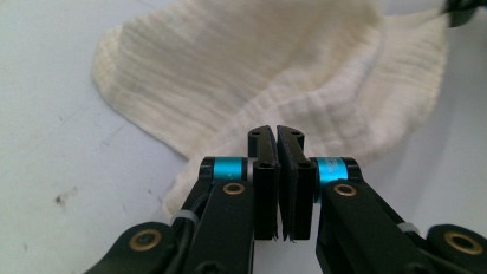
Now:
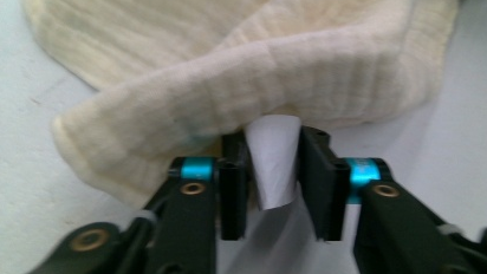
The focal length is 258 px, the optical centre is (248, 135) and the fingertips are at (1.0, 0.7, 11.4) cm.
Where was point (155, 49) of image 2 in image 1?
[190, 105]
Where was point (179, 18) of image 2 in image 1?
[207, 84]
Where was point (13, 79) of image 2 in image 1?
[89, 128]
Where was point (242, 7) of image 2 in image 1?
[251, 78]
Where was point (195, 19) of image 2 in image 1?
[219, 85]
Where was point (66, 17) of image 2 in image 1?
[129, 85]
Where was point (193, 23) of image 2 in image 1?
[217, 87]
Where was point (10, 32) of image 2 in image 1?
[81, 93]
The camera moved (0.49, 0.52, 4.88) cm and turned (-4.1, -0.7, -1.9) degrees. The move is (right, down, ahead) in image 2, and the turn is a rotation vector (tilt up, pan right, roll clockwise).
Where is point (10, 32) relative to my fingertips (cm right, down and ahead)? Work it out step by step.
In image 1: (81, 93)
Lens distortion: small
Without the rotation = (81, 93) rotated by (4.1, 0.7, 1.9) degrees = (85, 69)
Shift in x = 85 - 10 = 75 px
Pixels from centre = 85 - 248 = -163 px
Depth = (focal length * move right - pixels from centre * move ahead) / shift = (258 * 0.49 - (-163) * 4.88) / 75 = (126.42 - (-795.44)) / 75 = 921.86 / 75 = 12.3 cm
Right of the camera: about -11.5 cm
Down from the camera: about -5.0 cm
From the fingertips = (right, down, depth) - fingertips = (-11.5, -5.0, 12.3) - (1.0, 0.7, 11.4) = (-12.5, -5.7, 0.9) cm
Between the fingers? no
